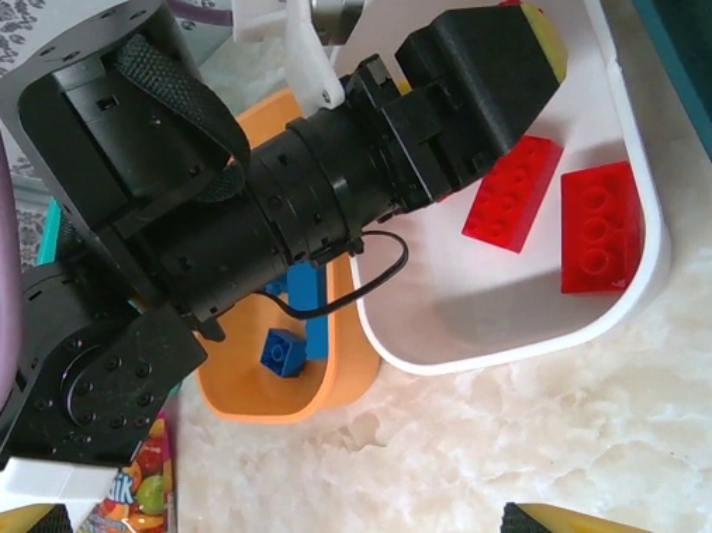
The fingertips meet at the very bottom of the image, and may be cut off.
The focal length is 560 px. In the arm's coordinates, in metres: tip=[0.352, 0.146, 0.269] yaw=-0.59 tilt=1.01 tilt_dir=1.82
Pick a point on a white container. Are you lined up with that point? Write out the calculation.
White container: at (470, 305)
Spot straight below the gripper: (701, 447)
Offset right in the image ~ -0.113 m
Offset up in the image ~ 0.083 m
Image right, in the arm's axes = (cos(yaw), sin(yaw)) = (cos(-0.59), sin(-0.59)) = (0.831, -0.556)
Image up, in the arm's axes = (-sin(yaw), cos(yaw)) = (0.556, 0.831)
Move = offset right * image right + offset up * image up = -0.113 * (0.831, -0.556) + 0.083 * (0.556, 0.831) = (-0.048, 0.132) m
New position = tip + move = (0.352, 0.146) + (-0.048, 0.132) = (0.304, 0.278) m
Distance to move = sqrt((-0.048)**2 + 0.132**2) = 0.140 m
Lined up (within 0.02 m)? 0.140 >= 0.02, so no
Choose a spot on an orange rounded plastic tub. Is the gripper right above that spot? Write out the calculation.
Orange rounded plastic tub: at (242, 390)
Spot straight below the gripper: (701, 447)
Offset right in the image ~ -0.311 m
Offset up in the image ~ 0.033 m
Image right, in the arm's axes = (cos(yaw), sin(yaw)) = (cos(-0.59), sin(-0.59)) = (0.831, -0.556)
Image up, in the arm's axes = (-sin(yaw), cos(yaw)) = (0.556, 0.831)
Move = offset right * image right + offset up * image up = -0.311 * (0.831, -0.556) + 0.033 * (0.556, 0.831) = (-0.240, 0.200) m
New position = tip + move = (0.352, 0.146) + (-0.240, 0.200) = (0.112, 0.346) m
Distance to move = sqrt((-0.240)**2 + 0.200**2) = 0.312 m
Lined up (within 0.02 m)? 0.312 >= 0.02, so no
